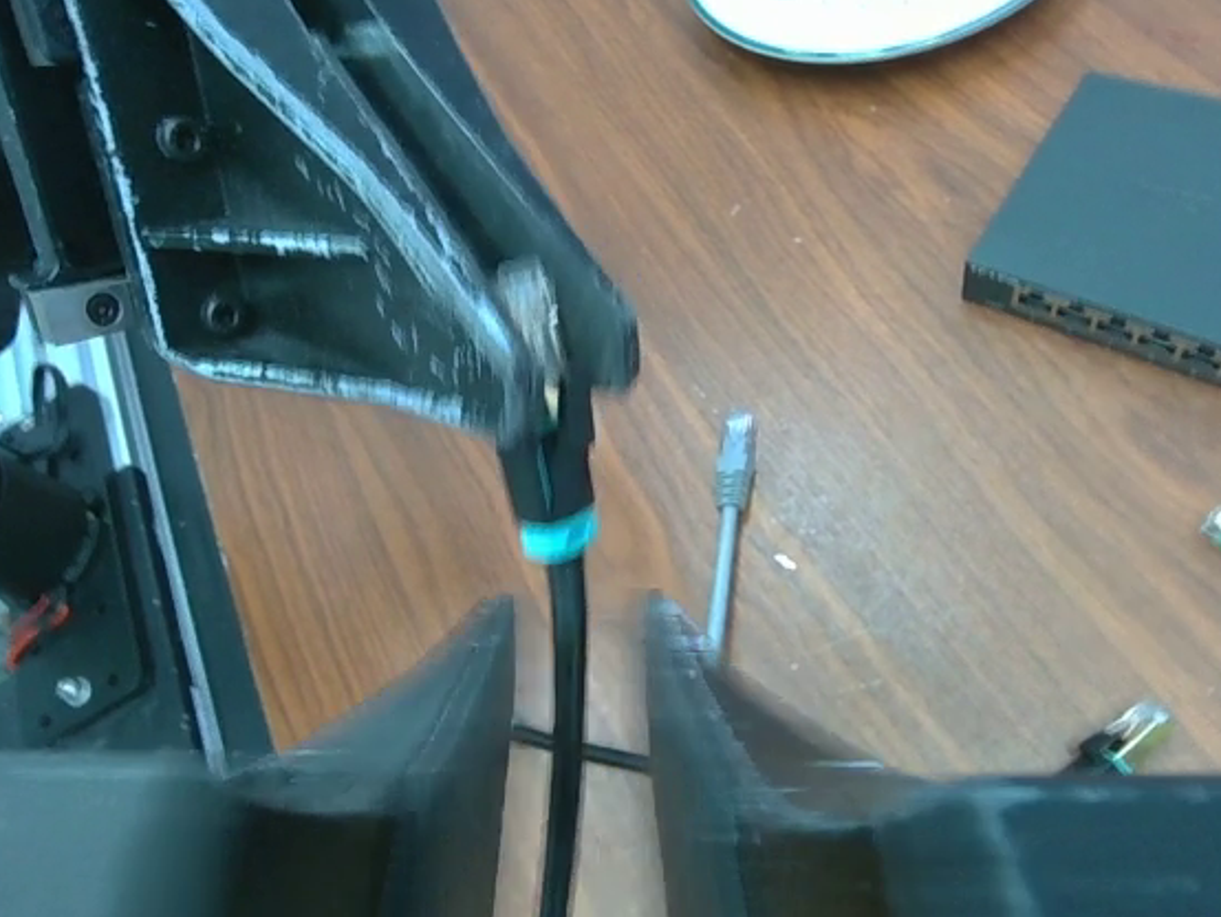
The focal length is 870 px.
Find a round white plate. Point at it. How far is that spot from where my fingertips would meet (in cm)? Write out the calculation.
Where the fingertips would meet: at (575, 611), depth ~ 14.9 cm
Round white plate: at (814, 14), depth ~ 42.2 cm
Ahead = object depth - fingertip depth = 42.2 - 14.9 = 27.3 cm
Right of the fingertips ~ 11.5 cm
Down from the fingertips ~ -26.0 cm
Straight-line distance = sqrt(ahead**2 + right**2 + down**2) = sqrt(27.3**2 + 11.5**2 + (-26.0)**2) = 39.4 cm
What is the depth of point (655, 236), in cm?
41.2
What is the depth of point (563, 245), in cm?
12.5
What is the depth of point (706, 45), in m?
0.45
